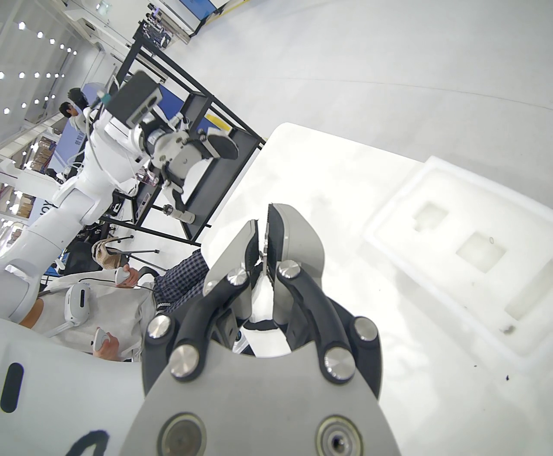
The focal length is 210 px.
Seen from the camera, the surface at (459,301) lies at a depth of 0.3 m.
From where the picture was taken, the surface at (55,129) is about 4.3 m away.
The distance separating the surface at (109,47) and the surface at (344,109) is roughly 6.2 m.
